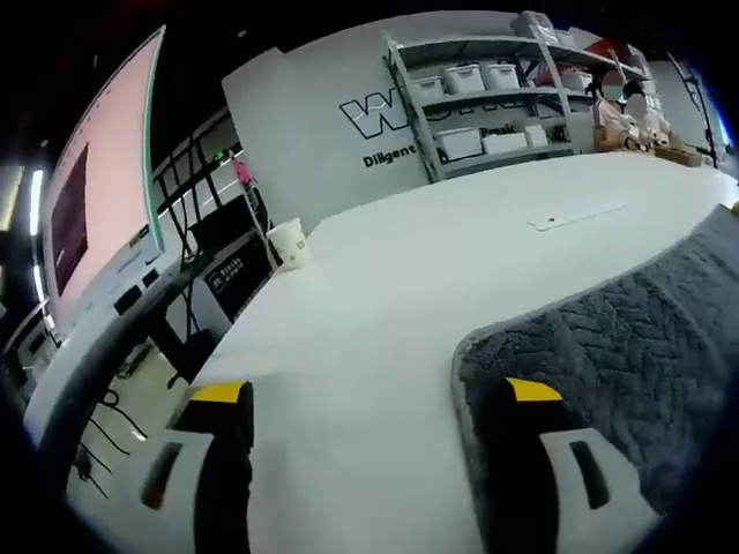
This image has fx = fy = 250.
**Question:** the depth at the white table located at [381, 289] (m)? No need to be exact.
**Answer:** 0.27 meters

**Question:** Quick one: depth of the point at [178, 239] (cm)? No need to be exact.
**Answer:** 318 centimeters

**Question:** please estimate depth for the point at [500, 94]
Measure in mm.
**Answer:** 1383 millimeters

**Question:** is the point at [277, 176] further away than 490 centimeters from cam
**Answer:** No

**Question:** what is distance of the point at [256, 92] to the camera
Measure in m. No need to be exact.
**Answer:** 1.83 meters

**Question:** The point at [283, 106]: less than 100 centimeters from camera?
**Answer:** No

